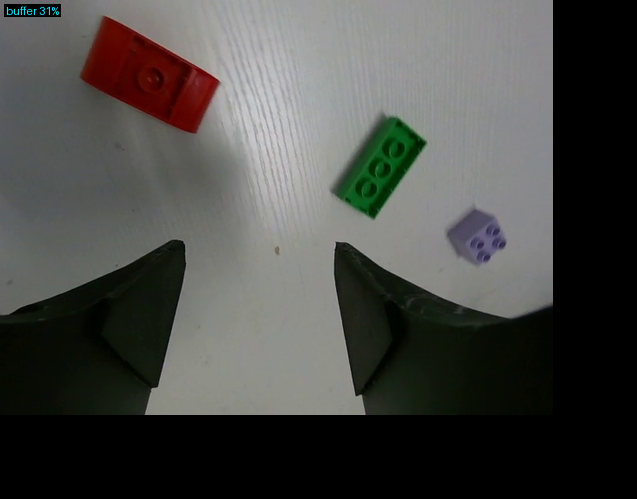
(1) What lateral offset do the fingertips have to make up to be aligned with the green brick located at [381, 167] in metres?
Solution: right 0.081
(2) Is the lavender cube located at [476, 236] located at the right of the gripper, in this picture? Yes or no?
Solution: yes
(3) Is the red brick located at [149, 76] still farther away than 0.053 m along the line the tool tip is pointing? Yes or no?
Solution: yes
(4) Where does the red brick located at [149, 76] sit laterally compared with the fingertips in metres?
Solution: left 0.054
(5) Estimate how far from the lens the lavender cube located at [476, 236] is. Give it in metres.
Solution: 0.263
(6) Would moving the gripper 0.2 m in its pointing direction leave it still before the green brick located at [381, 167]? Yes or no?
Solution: no
